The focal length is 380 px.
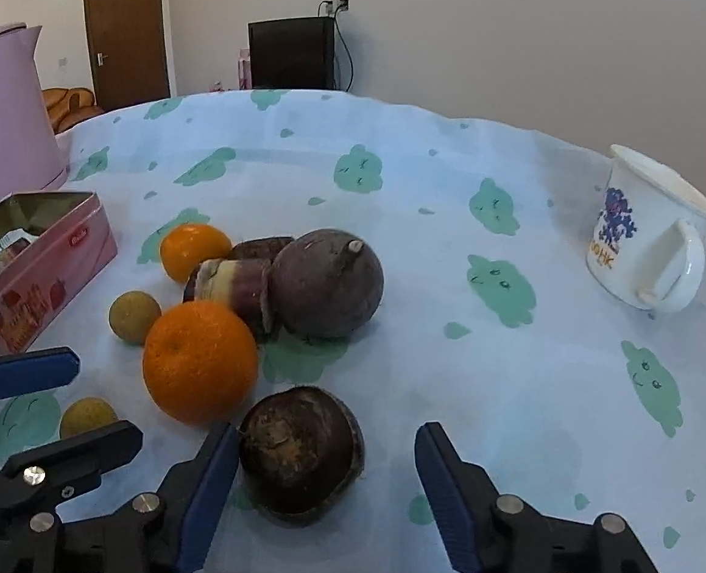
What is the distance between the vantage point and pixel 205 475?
0.080m

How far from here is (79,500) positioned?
9.9 cm

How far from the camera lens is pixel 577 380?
0.541 feet

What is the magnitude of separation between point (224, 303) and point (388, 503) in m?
0.103

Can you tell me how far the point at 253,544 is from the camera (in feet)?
0.326

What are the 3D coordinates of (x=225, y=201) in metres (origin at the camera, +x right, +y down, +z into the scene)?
(-0.100, -0.070, 0.282)

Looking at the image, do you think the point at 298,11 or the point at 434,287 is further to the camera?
the point at 298,11

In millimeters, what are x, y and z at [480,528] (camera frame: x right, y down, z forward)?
(29, 50, 64)

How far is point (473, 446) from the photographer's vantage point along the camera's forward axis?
0.135m

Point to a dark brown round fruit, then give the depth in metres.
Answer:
[300, 465], 0.100 metres

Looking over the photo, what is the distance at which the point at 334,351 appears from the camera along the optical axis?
170 mm

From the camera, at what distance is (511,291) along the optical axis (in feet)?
0.699

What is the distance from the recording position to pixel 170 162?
34.9 cm

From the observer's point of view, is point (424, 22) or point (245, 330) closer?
point (245, 330)

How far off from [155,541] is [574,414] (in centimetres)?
17.5

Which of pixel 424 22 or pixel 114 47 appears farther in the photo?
pixel 114 47

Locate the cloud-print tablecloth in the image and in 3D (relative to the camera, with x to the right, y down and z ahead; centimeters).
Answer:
(533, 401), at (8.5, 5.1, 15.3)

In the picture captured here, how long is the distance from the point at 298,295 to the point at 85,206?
16.1cm

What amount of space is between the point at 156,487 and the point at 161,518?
0.205ft

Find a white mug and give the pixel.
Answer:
(643, 240)
